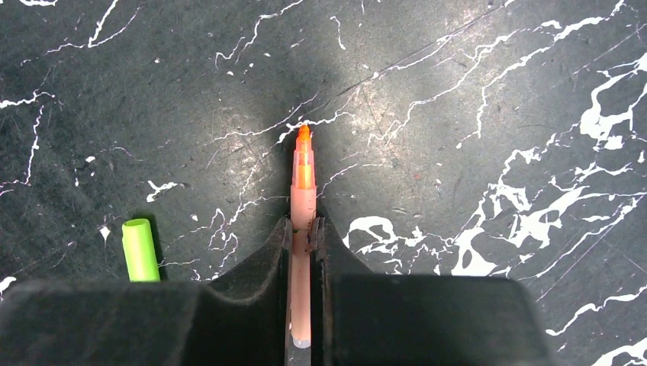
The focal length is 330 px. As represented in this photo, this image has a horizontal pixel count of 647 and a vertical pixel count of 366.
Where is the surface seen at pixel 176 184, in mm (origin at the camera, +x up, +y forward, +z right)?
(1, 146, -65)

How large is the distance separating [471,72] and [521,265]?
0.096 meters

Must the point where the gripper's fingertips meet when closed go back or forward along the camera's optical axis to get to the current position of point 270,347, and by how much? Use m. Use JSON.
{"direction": "back", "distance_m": 0.073}

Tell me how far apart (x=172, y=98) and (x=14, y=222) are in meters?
0.095

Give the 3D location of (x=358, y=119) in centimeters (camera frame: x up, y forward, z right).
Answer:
(2.8, 14.0, 1.5)

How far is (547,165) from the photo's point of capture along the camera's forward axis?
14.7 centimetres

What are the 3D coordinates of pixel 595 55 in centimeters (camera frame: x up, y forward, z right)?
(5.4, 13.5, 11.2)

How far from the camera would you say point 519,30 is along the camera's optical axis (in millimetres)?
131

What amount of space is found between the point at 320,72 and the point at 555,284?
0.505 feet

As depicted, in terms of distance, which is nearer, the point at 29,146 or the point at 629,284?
the point at 29,146

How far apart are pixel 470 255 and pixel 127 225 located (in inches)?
6.19

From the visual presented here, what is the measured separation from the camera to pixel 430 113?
0.140 m

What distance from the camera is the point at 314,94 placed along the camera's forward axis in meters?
0.136

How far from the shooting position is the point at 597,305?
168mm

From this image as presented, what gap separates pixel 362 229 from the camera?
0.153 meters

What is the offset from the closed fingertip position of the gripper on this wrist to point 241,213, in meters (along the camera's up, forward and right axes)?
(0.005, 0.001, -0.029)

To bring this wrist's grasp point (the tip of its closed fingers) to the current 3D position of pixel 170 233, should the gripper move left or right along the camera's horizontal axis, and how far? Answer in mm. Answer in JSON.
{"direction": "left", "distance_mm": 62}

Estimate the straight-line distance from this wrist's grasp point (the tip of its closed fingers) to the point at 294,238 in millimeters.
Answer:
11

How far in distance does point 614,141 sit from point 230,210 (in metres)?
0.173

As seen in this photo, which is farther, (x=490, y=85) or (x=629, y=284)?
(x=629, y=284)

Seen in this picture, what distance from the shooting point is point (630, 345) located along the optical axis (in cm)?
17.5

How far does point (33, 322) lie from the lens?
0.100ft

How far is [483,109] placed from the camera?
0.140 metres

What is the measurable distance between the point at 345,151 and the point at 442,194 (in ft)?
0.161
